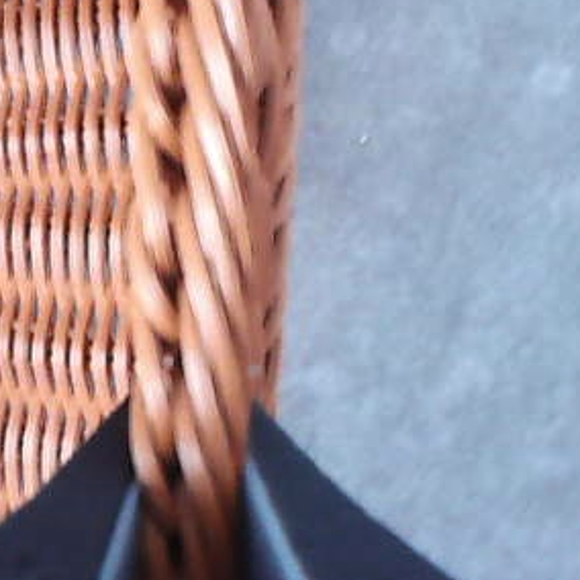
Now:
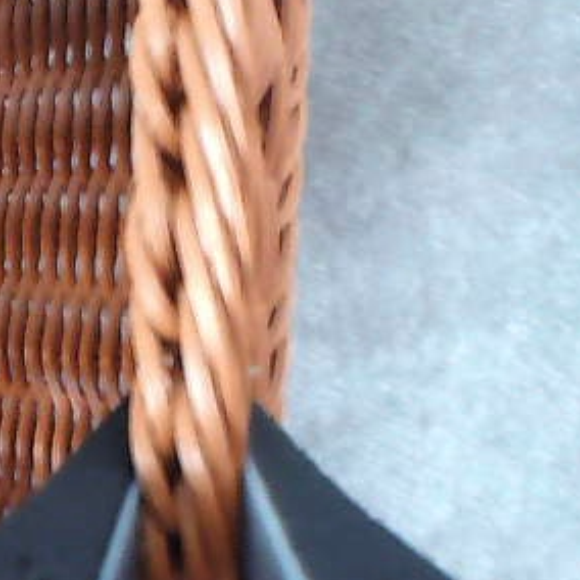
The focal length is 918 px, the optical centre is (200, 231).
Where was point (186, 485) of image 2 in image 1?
moved
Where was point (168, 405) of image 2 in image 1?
moved
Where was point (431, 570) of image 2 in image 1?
on the gripper
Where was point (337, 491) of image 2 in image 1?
on the gripper
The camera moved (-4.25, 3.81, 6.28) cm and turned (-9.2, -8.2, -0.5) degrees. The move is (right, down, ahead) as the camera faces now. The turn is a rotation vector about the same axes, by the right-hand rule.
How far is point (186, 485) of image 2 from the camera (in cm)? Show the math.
Same point in image 1: it moved, so can't triangulate
Depth by eye ~ 9.8 cm
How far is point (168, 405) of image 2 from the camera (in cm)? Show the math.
Same point in image 1: it moved, so can't triangulate
Depth by eye ~ 10.0 cm
